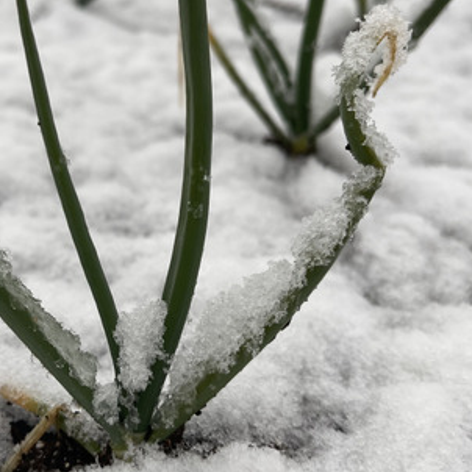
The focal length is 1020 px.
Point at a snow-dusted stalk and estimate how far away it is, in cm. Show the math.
Location: (313, 244)
Edge pixels: (163, 438), (407, 25)
Size in pixels = √((407 - 163)² + (438 - 25)²) = 480 px
True size ≈ 16.0 cm
Distance from the camera = focal length × true size / size in pixels = 1020 × 16.0 / 480 = 34.0 cm
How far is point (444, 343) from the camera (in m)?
0.407
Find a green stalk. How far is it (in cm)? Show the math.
Location: (300, 268)
Edge pixels: (160, 439), (400, 42)
Size in pixels = √((400 - 160)² + (439 - 42)²) = 464 px
True size ≈ 15.4 cm
Distance from the camera = focal length × true size / size in pixels = 1020 × 15.4 / 464 = 33.9 cm
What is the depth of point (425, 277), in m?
0.448
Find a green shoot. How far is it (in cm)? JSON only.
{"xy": [67, 185], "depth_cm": 33.9}
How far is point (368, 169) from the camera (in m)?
0.334
